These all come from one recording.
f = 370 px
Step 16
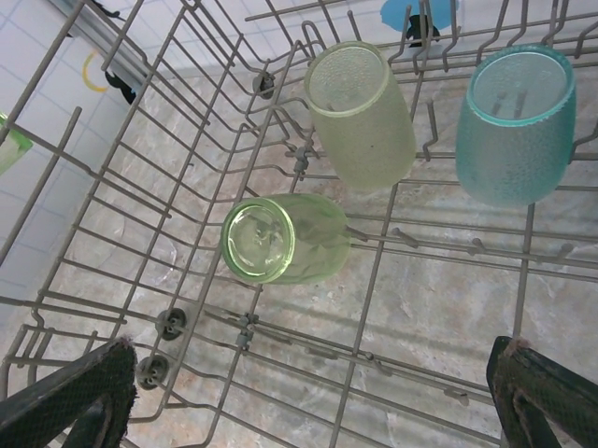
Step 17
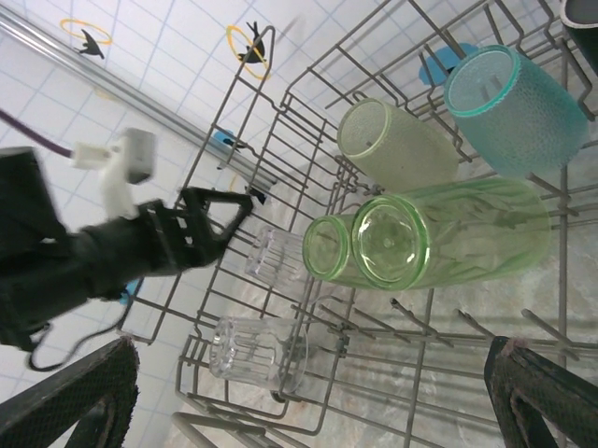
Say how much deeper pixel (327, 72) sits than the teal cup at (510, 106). 336 mm
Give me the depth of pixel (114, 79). 779 mm
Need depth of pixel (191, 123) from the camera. 862 mm
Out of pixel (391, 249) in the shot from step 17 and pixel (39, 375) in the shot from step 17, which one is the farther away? pixel (39, 375) in the shot from step 17
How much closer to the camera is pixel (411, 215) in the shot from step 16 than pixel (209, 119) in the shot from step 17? 469 mm
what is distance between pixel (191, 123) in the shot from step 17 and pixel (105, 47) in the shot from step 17 226 mm
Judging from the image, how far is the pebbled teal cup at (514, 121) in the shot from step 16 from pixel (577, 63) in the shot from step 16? 212 mm
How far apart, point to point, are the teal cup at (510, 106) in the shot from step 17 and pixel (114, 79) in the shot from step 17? 798 mm
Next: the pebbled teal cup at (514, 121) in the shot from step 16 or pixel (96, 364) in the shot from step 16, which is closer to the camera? pixel (96, 364) in the shot from step 16
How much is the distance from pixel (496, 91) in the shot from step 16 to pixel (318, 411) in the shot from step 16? 280 mm
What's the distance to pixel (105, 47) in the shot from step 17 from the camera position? 704 mm
